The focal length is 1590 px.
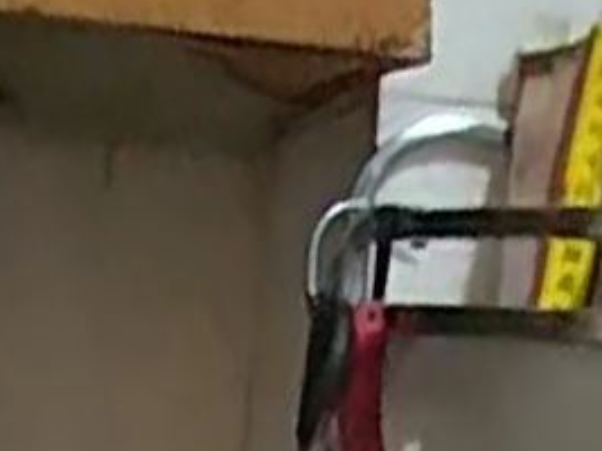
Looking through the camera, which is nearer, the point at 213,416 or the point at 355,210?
the point at 355,210

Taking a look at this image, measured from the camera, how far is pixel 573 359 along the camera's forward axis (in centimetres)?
62.0

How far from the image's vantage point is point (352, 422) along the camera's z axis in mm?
566

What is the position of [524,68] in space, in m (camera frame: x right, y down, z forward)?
(0.088, -0.062, 0.622)

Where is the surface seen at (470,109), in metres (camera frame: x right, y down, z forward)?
(0.068, -0.047, 0.638)

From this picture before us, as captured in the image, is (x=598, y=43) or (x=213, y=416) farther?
(x=213, y=416)

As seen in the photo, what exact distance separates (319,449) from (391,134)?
133 millimetres

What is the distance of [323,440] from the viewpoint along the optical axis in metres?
0.57

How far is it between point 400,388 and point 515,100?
12.4 centimetres

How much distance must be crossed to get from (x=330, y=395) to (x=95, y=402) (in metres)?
0.31

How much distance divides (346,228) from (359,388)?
7.3 centimetres

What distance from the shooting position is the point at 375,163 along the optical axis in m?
0.64

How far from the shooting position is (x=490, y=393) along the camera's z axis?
62.9cm

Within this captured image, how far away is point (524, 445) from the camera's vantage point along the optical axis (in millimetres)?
640

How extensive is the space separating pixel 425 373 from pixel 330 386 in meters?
0.08

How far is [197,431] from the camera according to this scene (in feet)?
2.90

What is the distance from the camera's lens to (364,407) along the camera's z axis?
0.56 meters

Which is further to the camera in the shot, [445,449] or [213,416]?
[213,416]

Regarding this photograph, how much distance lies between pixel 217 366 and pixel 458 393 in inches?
10.07

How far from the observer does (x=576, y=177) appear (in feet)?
1.88

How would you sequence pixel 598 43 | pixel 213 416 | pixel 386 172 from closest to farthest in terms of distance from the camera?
1. pixel 598 43
2. pixel 386 172
3. pixel 213 416

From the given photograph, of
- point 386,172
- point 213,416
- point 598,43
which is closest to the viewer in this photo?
point 598,43

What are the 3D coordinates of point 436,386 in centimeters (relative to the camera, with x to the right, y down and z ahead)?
(5.3, 6.4, 63.1)
